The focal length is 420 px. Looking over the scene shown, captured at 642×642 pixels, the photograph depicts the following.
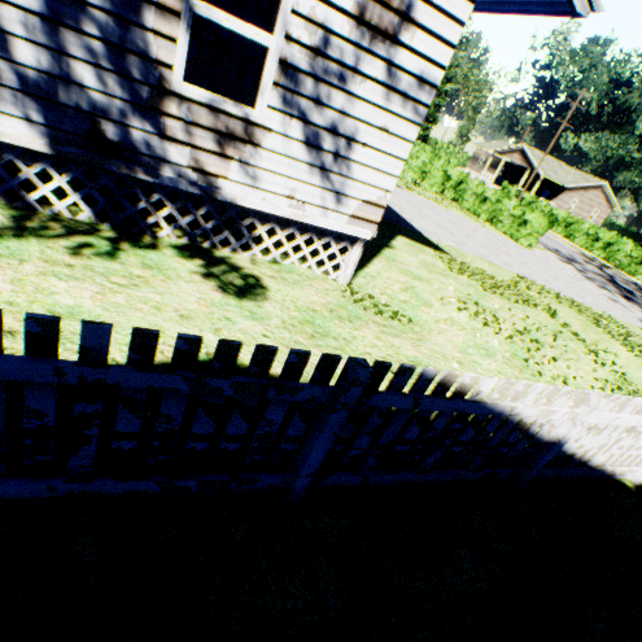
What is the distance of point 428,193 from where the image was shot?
2602 centimetres

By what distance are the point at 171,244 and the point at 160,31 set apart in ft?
7.37

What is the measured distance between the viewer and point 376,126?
571 centimetres

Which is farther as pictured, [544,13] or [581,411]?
[544,13]

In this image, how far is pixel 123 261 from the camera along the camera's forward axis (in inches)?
191

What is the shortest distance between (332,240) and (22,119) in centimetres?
389

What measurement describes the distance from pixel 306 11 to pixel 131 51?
1.89m

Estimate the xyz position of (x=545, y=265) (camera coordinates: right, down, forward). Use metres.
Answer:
(12.48, -3.04, 23.02)

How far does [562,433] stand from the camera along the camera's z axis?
3611 millimetres

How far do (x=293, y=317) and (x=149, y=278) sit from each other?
5.58 feet

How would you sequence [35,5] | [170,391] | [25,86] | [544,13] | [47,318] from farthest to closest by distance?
[544,13] > [25,86] > [35,5] > [170,391] > [47,318]

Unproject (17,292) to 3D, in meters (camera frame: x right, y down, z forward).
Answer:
(-2.65, -0.23, 3.76)

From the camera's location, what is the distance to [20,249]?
14.2 ft

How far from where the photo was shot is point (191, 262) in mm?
5412

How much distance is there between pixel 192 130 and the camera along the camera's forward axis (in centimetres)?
509

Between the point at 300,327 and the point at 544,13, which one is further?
the point at 544,13

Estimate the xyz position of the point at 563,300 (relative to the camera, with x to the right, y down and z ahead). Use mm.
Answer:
(7110, -579, 12034)

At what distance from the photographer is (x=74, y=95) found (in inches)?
181

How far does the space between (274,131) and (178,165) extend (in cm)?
124

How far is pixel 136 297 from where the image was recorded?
4324mm

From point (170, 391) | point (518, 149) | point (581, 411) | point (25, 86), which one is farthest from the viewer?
point (518, 149)

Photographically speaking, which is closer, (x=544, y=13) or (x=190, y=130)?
(x=190, y=130)

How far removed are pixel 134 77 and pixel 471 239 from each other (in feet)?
47.6
